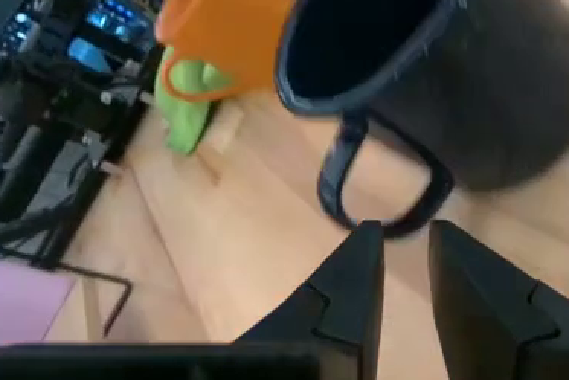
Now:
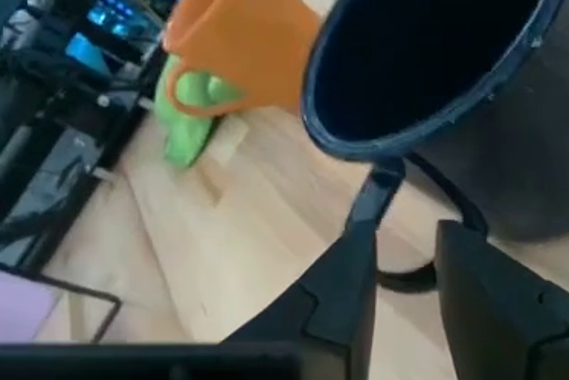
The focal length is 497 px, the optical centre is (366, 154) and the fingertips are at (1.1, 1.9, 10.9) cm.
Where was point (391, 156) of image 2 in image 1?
[349, 111]
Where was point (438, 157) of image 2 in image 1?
[396, 113]
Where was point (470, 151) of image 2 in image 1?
[426, 106]
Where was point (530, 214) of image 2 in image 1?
[490, 166]
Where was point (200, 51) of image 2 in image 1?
[190, 38]
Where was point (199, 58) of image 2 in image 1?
[190, 46]
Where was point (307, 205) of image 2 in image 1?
[298, 179]
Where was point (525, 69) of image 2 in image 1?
[456, 23]
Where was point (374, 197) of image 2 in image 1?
[341, 154]
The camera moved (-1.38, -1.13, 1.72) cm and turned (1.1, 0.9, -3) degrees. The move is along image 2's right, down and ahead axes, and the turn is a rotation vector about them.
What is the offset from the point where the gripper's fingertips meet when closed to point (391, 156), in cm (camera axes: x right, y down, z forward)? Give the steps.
Match in image 1: (349, 111)
Lens distortion: small
With the camera's turn undone = (349, 111) rotated by (-1.1, -0.9, 3) degrees = (343, 120)
Shift in x = 343 - 391 = -48 px
Pixels from centre = 343 - 366 = -23 px
Depth = (focal length * move right - pixels from centre * move ahead) / shift = (497 * (-1.38) - (-23) * 1.72) / (-48) = (-685.86 - (-39.56)) / (-48) = -646.3 / (-48) = 13.5 cm
Right of the camera = (x - centre x) * depth / focal length = (391 - 366) * 13.5 / 497 = 0.7 cm
Down from the camera = (y - centre y) * depth / focal length = (156 - 154) * 13.5 / 497 = 0.1 cm
Offset = (right, down, depth) - fingertips = (0.7, 0.1, 13.5) - (1.1, 1.9, 10.9) = (-0.4, -1.8, 2.6) cm
Between the fingers? no
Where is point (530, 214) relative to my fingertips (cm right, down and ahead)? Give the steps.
Match in image 1: (490, 166)
Lens distortion: small
With the camera's turn undone = (490, 166) rotated by (-1.1, -0.9, 3) degrees = (481, 182)
Shift in x = 481 - 530 = -49 px
Pixels from centre = 481 - 366 = 115 px
Depth = (focal length * move right - pixels from centre * move ahead) / shift = (497 * (-1.38) - 115 * 1.72) / (-49) = (-685.86 - 197.8) / (-49) = -883.66 / (-49) = 18.0 cm
Right of the camera = (x - centre x) * depth / focal length = (530 - 366) * 18.0 / 497 = 5.9 cm
Down from the camera = (y - centre y) * depth / focal length = (214 - 154) * 18.0 / 497 = 2.2 cm
Offset = (right, down, depth) - fingertips = (5.9, 2.2, 18.0) - (1.1, 1.9, 10.9) = (4.8, 0.3, 7.1) cm
Between the fingers? no
